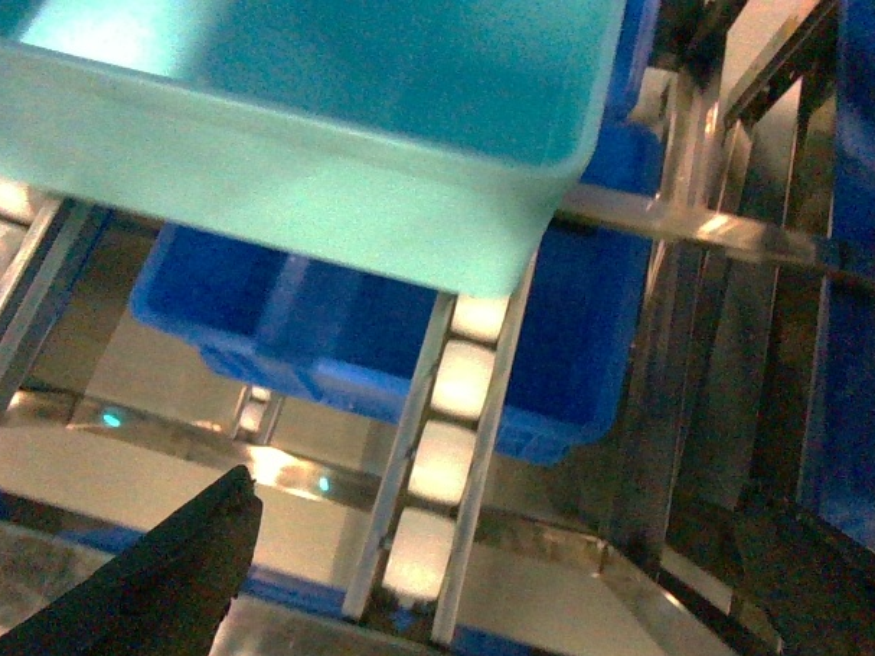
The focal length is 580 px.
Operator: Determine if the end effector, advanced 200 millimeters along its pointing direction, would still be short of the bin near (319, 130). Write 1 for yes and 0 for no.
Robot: 0
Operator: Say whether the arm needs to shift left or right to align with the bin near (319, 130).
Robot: left
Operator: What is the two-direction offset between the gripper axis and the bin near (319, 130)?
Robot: 40 millimeters to the left; 48 millimeters up
